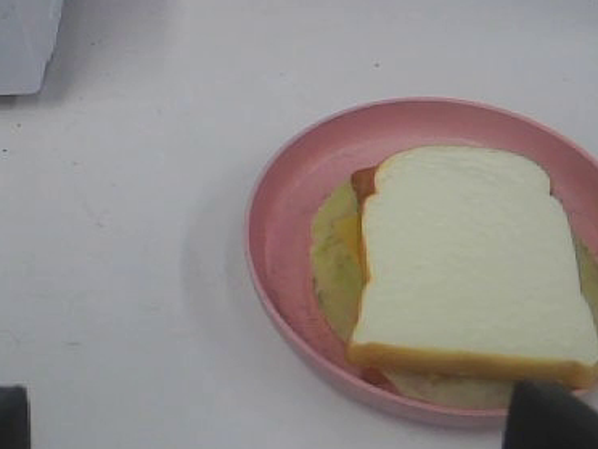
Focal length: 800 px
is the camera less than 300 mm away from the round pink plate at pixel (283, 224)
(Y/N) N
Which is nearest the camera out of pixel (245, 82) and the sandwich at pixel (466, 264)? the sandwich at pixel (466, 264)
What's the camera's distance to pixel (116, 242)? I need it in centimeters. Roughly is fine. 45 cm
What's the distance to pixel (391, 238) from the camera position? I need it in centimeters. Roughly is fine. 39 cm
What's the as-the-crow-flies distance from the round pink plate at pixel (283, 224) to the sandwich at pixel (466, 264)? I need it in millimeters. 114 mm
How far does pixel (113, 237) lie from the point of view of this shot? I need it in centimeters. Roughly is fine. 46 cm
